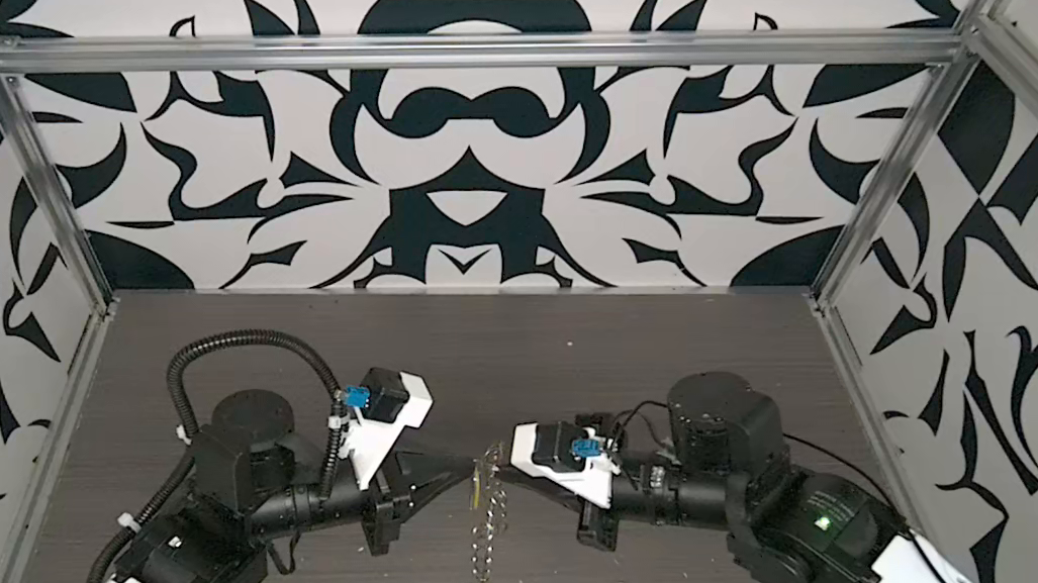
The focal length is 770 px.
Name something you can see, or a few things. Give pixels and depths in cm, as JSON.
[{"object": "metal disc with key rings", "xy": [488, 517], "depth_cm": 65.0}]
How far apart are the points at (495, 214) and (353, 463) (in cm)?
65.1
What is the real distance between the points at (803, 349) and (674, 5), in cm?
57.6
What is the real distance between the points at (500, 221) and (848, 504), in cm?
75.7
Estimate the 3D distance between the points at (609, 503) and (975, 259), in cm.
68.7
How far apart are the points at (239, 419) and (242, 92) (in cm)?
62.9
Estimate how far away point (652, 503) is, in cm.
57.0
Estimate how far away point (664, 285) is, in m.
1.272
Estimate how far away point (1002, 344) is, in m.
0.900
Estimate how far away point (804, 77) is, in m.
1.000
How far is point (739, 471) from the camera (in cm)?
51.7
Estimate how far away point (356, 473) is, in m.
0.599
